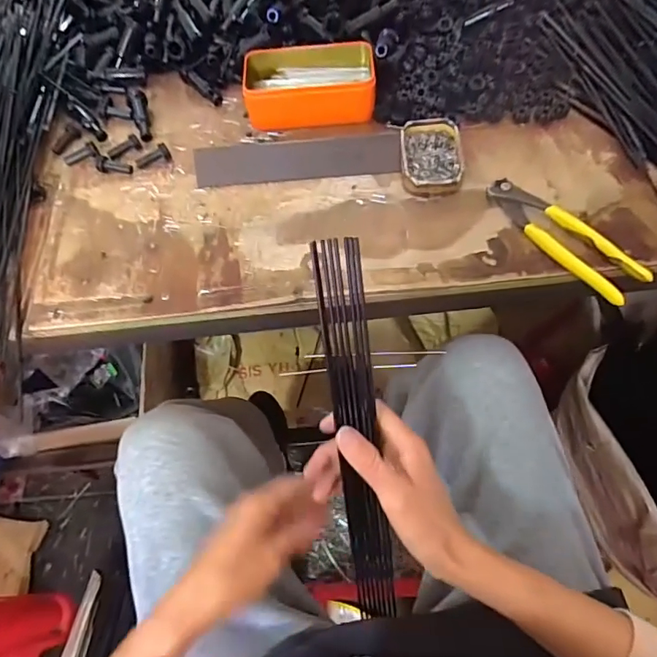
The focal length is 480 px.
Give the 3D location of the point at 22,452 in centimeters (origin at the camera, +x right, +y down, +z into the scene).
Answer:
(-60.1, 24.5, 94.3)

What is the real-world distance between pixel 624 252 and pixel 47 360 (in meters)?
1.043

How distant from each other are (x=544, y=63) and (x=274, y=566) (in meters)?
0.577

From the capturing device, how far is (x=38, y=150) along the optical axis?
535 mm

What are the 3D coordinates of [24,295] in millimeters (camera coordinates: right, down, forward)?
(-295, -32, 465)

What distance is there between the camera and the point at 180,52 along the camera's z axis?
562 millimetres

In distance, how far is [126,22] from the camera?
584 mm

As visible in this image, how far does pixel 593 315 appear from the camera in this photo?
1040mm

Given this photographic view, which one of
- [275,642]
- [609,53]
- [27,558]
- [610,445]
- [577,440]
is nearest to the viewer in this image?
[275,642]

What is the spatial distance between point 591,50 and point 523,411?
1.310 ft

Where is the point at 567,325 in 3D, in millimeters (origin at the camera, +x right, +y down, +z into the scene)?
(542, -7, 1087)

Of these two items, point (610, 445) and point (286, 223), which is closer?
point (286, 223)

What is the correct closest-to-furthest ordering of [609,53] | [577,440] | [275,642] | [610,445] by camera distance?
1. [275,642]
2. [609,53]
3. [610,445]
4. [577,440]

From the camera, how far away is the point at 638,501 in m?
0.605

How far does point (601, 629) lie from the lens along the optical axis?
1.028 ft

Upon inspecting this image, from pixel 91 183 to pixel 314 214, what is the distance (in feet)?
0.834

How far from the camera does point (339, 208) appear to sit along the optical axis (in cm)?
49.1

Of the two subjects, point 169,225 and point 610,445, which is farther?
point 610,445

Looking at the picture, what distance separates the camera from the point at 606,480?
2.163 feet

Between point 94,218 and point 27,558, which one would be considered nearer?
point 94,218

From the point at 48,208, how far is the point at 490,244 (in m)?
0.461

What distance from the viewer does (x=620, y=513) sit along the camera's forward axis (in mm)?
650

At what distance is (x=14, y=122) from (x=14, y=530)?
907 mm
